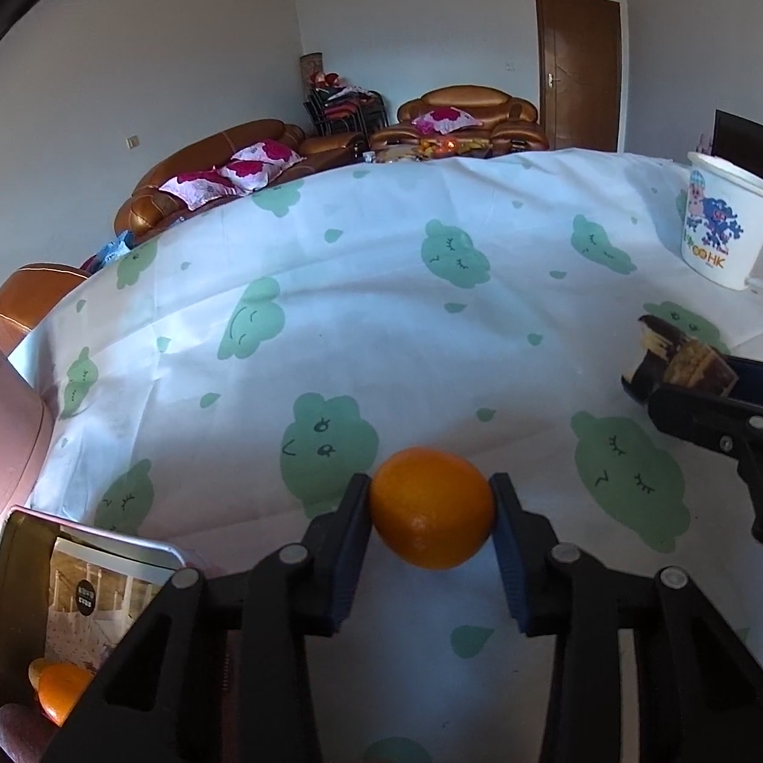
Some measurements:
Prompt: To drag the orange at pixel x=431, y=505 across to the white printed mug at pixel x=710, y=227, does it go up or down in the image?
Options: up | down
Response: up

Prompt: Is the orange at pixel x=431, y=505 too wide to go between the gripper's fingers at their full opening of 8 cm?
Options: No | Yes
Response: No

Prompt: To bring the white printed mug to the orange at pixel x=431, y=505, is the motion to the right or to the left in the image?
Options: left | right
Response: left

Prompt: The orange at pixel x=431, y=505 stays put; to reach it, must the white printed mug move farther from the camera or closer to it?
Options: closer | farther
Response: closer

